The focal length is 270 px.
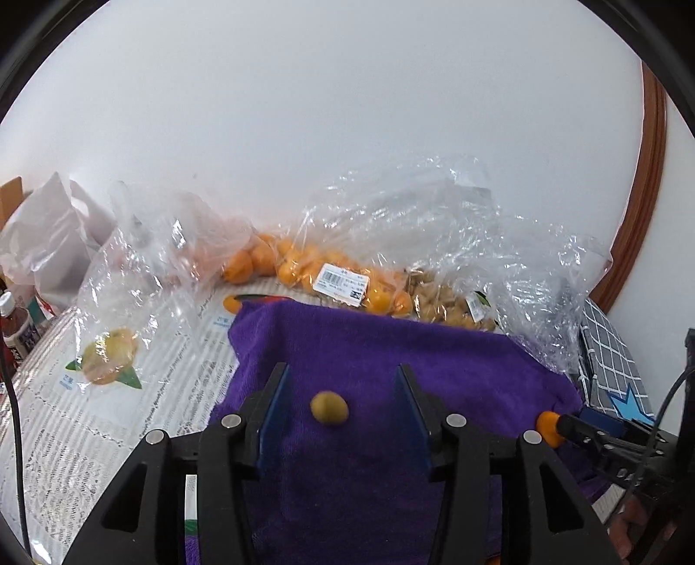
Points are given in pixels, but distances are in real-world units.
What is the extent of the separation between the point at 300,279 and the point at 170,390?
0.192 m

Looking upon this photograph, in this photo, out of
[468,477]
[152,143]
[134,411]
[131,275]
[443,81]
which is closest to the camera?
[468,477]

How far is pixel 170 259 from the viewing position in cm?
21.2

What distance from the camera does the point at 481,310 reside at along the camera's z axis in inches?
11.85

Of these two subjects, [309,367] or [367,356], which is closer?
[309,367]

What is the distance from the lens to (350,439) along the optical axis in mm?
168

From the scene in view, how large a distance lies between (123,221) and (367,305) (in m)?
0.293

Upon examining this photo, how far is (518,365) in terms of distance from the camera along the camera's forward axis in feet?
0.855

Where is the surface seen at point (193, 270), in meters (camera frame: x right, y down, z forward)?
(-0.145, -0.030, 0.227)

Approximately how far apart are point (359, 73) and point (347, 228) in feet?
0.714

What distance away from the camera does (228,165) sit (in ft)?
1.038

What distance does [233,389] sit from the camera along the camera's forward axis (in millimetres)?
152

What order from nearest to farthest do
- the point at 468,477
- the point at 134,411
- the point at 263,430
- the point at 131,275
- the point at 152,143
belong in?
the point at 468,477
the point at 263,430
the point at 134,411
the point at 131,275
the point at 152,143

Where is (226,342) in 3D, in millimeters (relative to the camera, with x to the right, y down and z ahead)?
(-105, 37, 220)

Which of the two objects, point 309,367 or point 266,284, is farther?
point 266,284

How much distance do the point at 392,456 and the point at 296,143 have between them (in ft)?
1.193

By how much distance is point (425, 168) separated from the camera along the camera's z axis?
0.250m

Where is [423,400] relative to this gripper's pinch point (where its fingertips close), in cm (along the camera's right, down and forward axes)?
(2.8, 0.0, -4.4)

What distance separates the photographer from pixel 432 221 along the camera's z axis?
1.106 ft

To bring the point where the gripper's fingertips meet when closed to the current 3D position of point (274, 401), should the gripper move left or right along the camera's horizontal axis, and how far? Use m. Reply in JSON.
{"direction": "left", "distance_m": 0.024}

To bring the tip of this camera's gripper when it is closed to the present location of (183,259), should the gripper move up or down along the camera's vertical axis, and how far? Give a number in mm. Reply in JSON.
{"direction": "up", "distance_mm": 74}

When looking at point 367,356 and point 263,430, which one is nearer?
point 263,430

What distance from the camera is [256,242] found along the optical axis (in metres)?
0.325

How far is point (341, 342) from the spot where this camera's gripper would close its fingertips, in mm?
105

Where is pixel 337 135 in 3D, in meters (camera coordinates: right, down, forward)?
(-0.009, -0.219, 0.304)

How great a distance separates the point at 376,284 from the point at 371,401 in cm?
14.5

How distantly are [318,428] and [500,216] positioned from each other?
1.066ft
